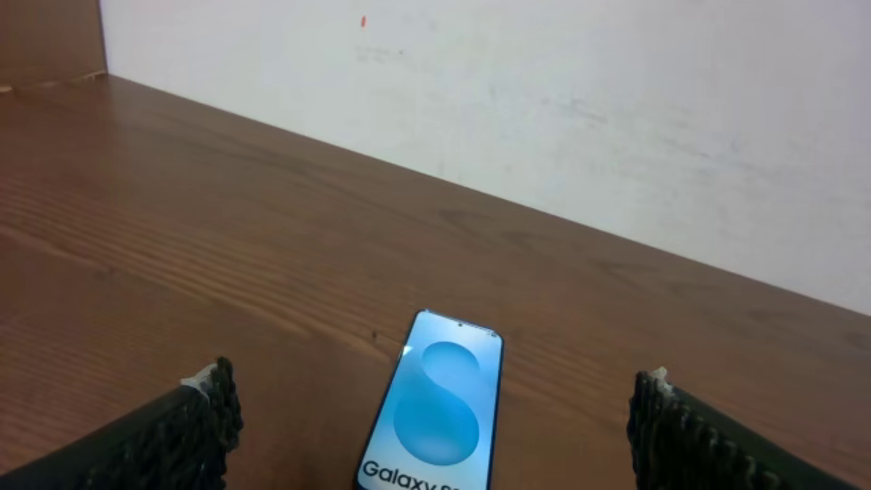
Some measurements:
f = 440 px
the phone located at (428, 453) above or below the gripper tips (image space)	below
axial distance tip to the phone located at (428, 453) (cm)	11
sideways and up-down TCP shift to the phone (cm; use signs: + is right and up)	-1, -15
